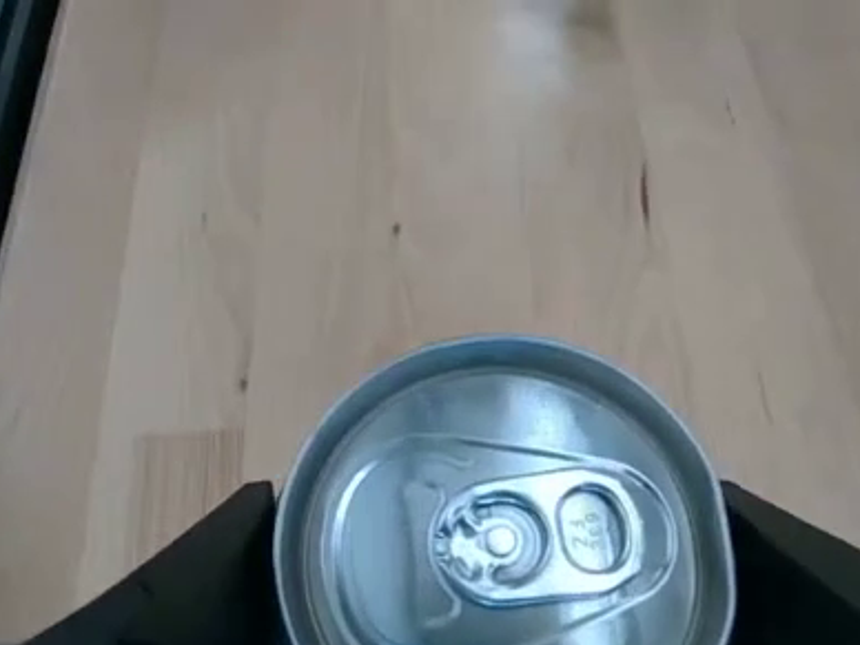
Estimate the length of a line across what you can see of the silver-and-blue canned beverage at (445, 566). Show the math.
Real span ≈ 5.5 cm
Edges: (275, 566), (732, 566)
Span in pixels = 732 - 275 = 457 px
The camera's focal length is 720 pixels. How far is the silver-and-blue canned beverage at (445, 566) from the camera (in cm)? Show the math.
Distance = focal length · real span / span in pixels = 720 · 5.5 / 457 = 8.7 cm
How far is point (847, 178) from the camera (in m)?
0.246
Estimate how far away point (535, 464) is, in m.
0.090
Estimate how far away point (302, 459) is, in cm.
8.9
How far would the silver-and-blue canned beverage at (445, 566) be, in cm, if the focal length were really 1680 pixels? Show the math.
Distance = focal length · real span / span in pixels = 1680 · 5.5 / 457 = 20.2 cm
